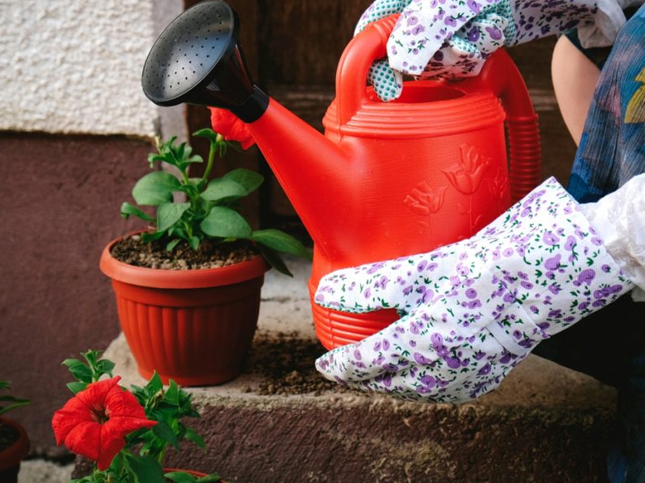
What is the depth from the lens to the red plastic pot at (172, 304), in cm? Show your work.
Edge pixels: (99, 266), (266, 266)
True size across the view ≈ 23.9 cm
Size in the image = 266 − 99 = 167 px
Focal length ≈ 790 px
Depth = focal length × true size ÷ size in the image = 790 × 23.9 ÷ 167 = 113.1 cm
